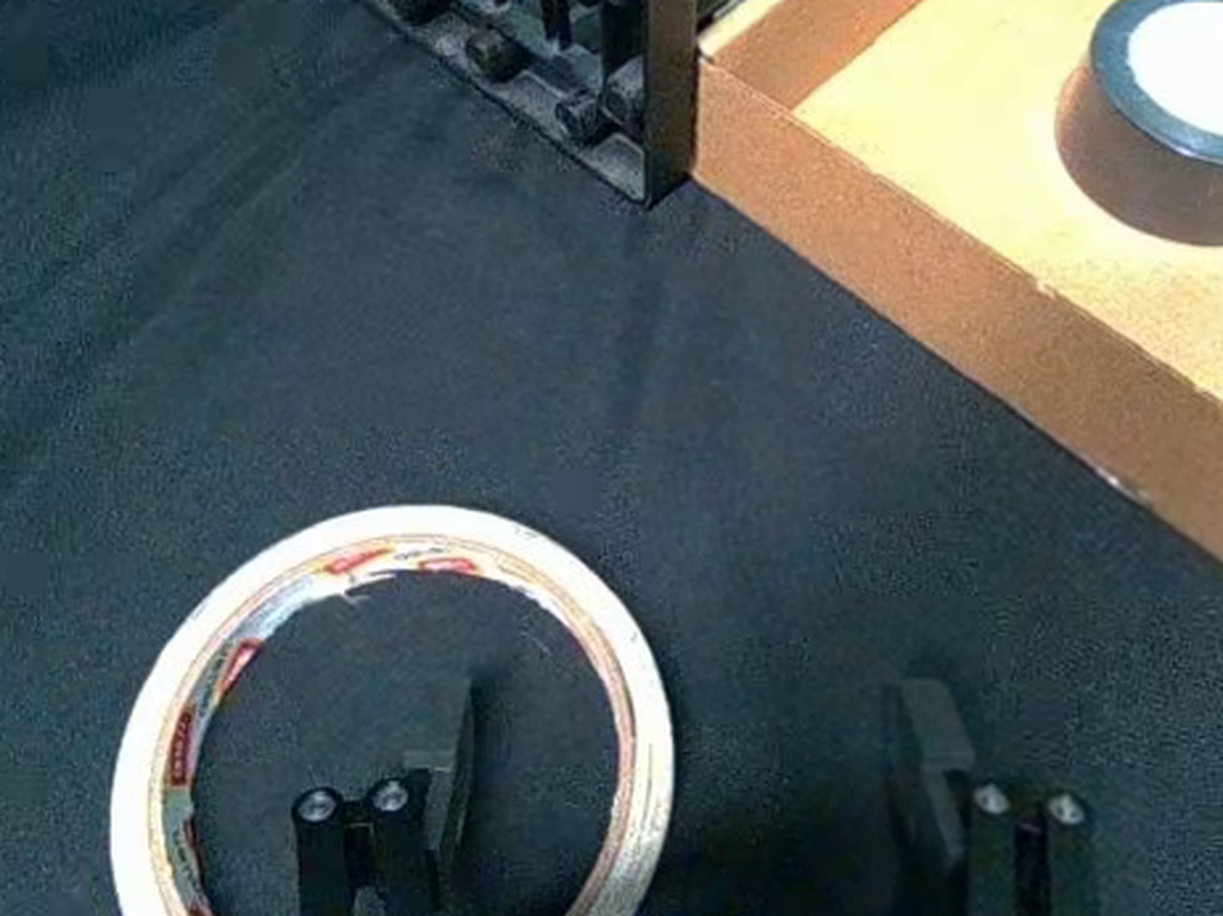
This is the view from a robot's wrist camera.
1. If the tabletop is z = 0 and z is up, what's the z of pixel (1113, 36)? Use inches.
1.0
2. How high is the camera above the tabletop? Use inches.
7.4
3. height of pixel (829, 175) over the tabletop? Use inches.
1.1
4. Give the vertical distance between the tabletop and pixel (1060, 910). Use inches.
1.8
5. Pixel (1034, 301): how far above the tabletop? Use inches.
1.2
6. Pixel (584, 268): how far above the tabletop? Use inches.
0.0
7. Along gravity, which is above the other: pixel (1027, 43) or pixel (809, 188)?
pixel (809, 188)
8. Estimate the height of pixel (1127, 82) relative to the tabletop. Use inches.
1.0
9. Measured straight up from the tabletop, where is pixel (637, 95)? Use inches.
1.2
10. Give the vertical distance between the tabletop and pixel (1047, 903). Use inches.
1.7
